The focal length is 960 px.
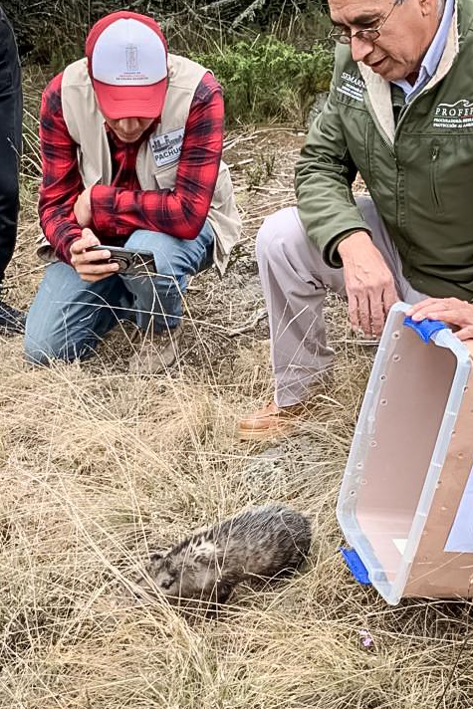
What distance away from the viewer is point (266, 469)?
3269 mm

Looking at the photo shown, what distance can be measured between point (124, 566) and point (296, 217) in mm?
1311

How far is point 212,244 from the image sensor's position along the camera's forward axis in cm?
432

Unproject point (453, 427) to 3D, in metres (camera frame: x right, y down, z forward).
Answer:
(0.50, 0.17, 2.22)

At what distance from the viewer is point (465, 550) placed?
2.39 meters

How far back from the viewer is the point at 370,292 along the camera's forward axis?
292 centimetres

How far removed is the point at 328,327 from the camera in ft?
14.0

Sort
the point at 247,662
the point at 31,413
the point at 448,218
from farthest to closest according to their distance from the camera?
1. the point at 31,413
2. the point at 448,218
3. the point at 247,662

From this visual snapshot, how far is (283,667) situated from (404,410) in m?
0.78

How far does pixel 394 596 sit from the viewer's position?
2435mm

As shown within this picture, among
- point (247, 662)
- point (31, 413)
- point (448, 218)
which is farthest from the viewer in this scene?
point (31, 413)

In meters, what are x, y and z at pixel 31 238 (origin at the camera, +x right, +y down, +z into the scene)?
(-1.20, -0.68, 5.60)

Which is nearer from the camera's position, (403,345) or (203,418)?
(403,345)

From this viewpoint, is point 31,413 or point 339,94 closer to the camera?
point 339,94

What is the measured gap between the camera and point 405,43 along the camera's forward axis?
269 cm

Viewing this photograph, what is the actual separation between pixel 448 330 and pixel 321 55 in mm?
4768

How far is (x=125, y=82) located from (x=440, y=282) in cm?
140

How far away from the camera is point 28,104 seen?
676 centimetres

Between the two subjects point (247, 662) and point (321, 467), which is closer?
point (247, 662)

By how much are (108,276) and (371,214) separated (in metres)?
1.26

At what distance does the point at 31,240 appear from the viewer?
219 inches

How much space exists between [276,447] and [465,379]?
1.31m

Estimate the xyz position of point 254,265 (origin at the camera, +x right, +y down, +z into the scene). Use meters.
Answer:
(0.09, -0.47, 5.07)
